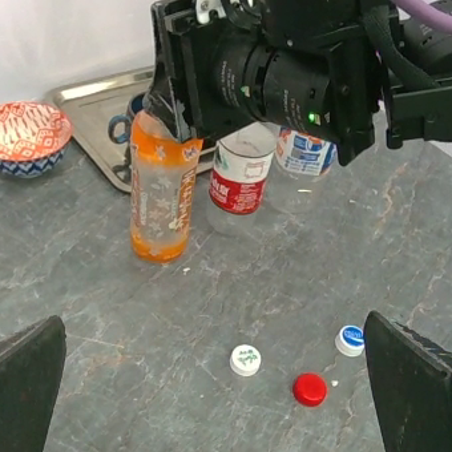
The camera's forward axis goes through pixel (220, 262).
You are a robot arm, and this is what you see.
Give the bottle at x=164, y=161's location relative to the fingertip point as (x, y, z) in centimeters; axes follow the camera with x right, y up, z backward.
Answer: -5.0, 11.1, -32.8
Determine where the blue label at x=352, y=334 lies with respect to the gripper's fingertips, reporting x, y, z in centimeters with camera axes x right, y up, z backward.
Answer: 14.2, -5.8, -40.1
